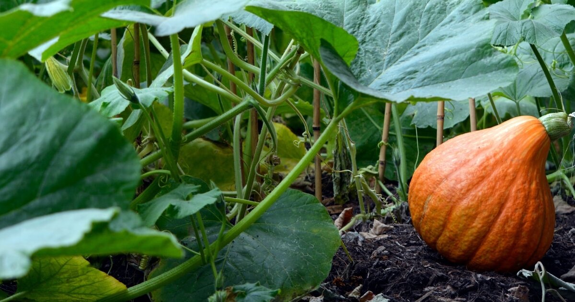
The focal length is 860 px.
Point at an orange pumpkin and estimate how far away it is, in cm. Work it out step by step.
Position in the image: (488, 194)
Endpoints: (442, 254), (560, 112)
Span in pixels = sqrt((560 - 442)**2 + (254 - 112)**2) = 185 px
Real span ~ 26.0 cm
Distance = focal length * real span / span in pixels = 860 * 26.0 / 185 = 120.9 cm
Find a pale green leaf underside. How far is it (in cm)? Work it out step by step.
Position in the image: (120, 103)
Endpoints: (88, 105), (172, 89)
Span in pixels = sqrt((172 - 88)**2 + (105 - 89)**2) = 86 px
Real span ~ 10.1 cm
Distance = focal length * real span / span in pixels = 860 * 10.1 / 86 = 101.0 cm
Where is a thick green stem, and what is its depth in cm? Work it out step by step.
Position in the image: (176, 97)
Endpoints: (176, 34), (176, 160)
Span in pixels = 160 - 34 = 126 px
Real span ~ 14.6 cm
Distance = focal length * real span / span in pixels = 860 * 14.6 / 126 = 99.7 cm
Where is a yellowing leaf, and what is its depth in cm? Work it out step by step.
Position in the image: (209, 163)
Endpoints: (181, 147), (233, 176)
Span in pixels = sqrt((233 - 181)**2 + (176 - 147)**2) = 60 px
Real span ~ 10.7 cm
Distance = focal length * real span / span in pixels = 860 * 10.7 / 60 = 153.4 cm
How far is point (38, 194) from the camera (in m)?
0.790
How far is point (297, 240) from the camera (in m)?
1.133
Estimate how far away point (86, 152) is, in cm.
79.3
